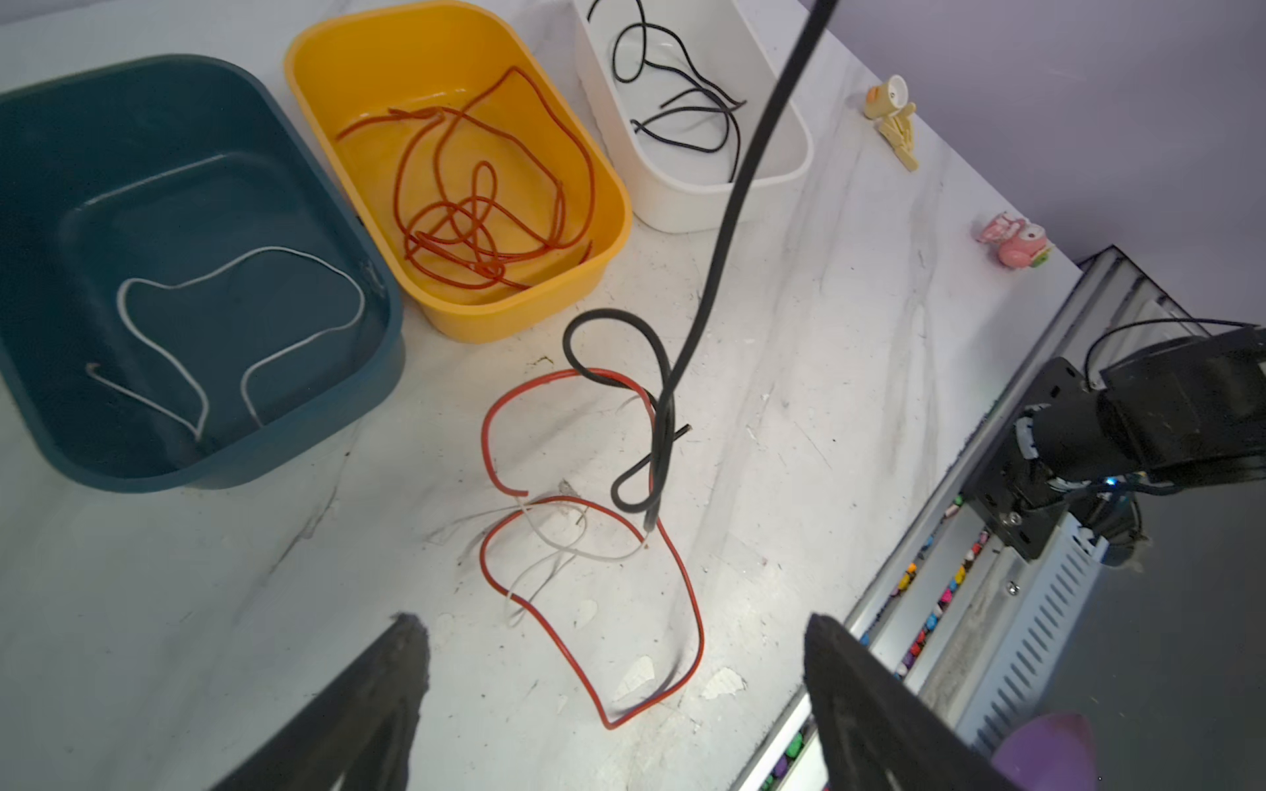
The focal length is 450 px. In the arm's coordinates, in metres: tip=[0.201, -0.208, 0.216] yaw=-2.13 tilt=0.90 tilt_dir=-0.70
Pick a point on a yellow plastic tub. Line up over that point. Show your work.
Yellow plastic tub: pixel (428, 53)
Spot straight below the gripper: (557, 618)
Offset right in the picture ~ -0.127 m
Offset up in the picture ~ 0.386 m
Picture right, in the arm's axes = (cos(yaw), sin(yaw)) = (cos(-2.13), sin(-2.13)) = (-0.531, -0.848)
Picture up, in the arm's axes = (-sin(yaw), cos(yaw)) = (0.848, -0.531)
Move = offset right * picture right + offset up * picture up = -0.127 * (-0.531, -0.848) + 0.386 * (0.848, -0.531) = (0.395, -0.097) m
Goal = tip + move = (0.201, -0.208) + (0.395, -0.097) = (0.596, -0.305) m
Length of the move = sqrt(0.395**2 + (-0.097)**2) = 0.407 m
Already lined up (within 0.02 m)? 0.407 >= 0.02, so no
